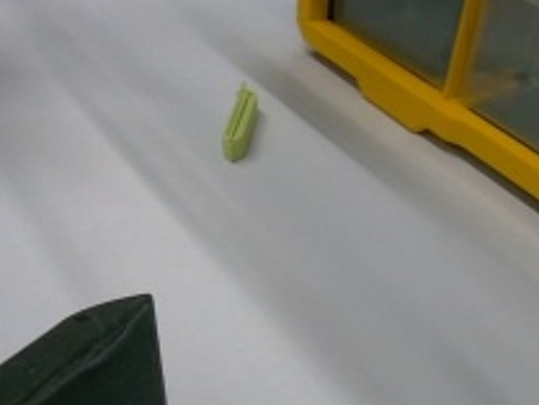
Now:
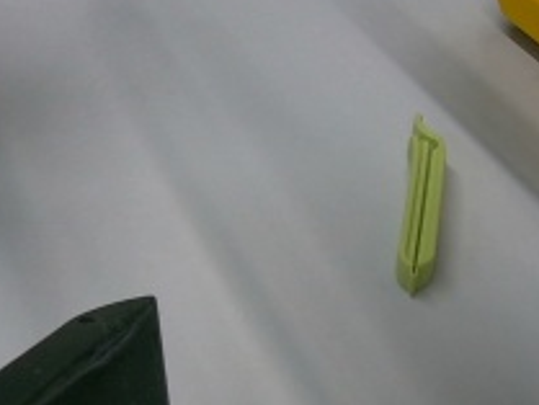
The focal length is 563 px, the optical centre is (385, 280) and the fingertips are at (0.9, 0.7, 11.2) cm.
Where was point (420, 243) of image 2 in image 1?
[237, 130]
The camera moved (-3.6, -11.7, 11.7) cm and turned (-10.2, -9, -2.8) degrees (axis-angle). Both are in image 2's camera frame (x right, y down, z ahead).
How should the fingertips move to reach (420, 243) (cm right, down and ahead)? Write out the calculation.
Match in image 1: (237, 130)
Lens distortion: small
Corrected for the turn = (237, 130) rotated by (10.2, 9, 2.8) degrees = (332, 17)
Parallax in y = 17 - 243 = -226 px
Pixels from centre = 17 - 280 = -263 px
Depth = (focal length * move down - pixels from centre * move ahead) / parallax = (563 * (-11.7) - (-263) * 11.7) / (-226) = (-6587.1 - (-3077.1)) / (-226) = -3510 / (-226) = 15.5 cm
Right of the camera = (x - centre x) * depth / focal length = (420 - 385) * 15.5 / 563 = 1.0 cm
Down from the camera = (y - centre y) * depth / focal length = (243 - 280) * 15.5 / 563 = -1.0 cm
From the fingertips = (right, down, depth) - fingertips = (1.0, -1.0, 15.5) - (0.9, 0.7, 11.2) = (0.1, -1.7, 4.3) cm
Is that point where the fingertips would close? no
